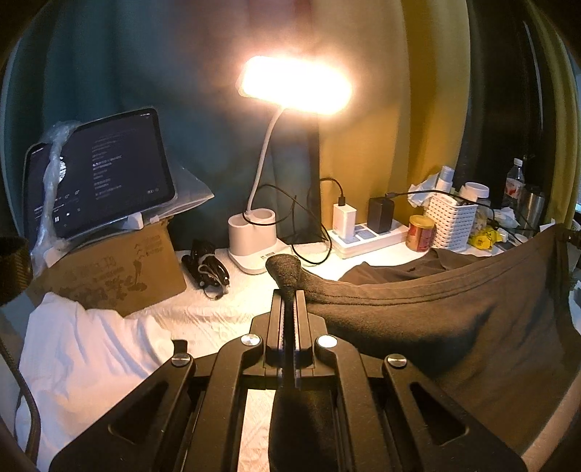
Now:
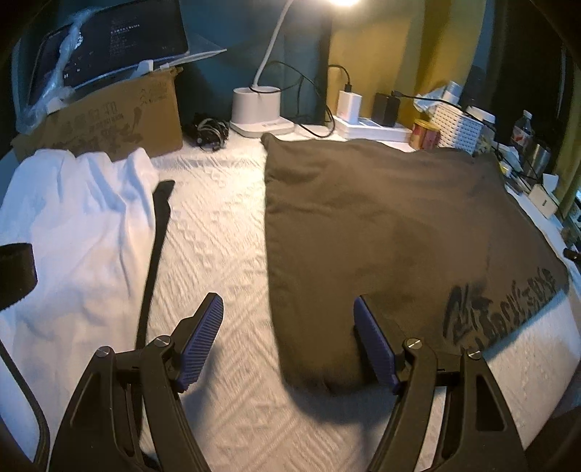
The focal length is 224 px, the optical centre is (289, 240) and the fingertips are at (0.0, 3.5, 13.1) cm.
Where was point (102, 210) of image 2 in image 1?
[127, 373]
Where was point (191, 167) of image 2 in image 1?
[199, 322]
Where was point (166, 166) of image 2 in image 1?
[175, 318]
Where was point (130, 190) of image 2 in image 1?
[150, 362]
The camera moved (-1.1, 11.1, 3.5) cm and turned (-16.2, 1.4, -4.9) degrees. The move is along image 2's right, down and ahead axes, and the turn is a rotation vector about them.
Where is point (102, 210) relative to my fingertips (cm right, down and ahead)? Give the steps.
Same point in image 1: (127, 373)
Lens distortion: too large to triangulate
Depth ≈ 16.1 cm
Right of the camera ≈ -18.3 cm
Down from the camera ≈ -2.9 cm
From the fingertips = (right, down, depth) − fingertips = (-18.3, -2.9, 16.1) − (0.0, 3.5, 13.1) = (-18.3, -6.4, 3.0) cm
Between the fingers? no
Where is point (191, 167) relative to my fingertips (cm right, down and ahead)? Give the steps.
Same point in image 1: (199, 322)
Lens distortion: too large to triangulate
Depth ≈ 25.1 cm
Right of the camera ≈ -12.3 cm
Down from the camera ≈ -9.2 cm
From the fingertips = (right, down, depth) − fingertips = (-12.3, -9.2, 25.1) − (0.0, 3.5, 13.1) = (-12.3, -12.7, 12.0) cm
Between the fingers? no
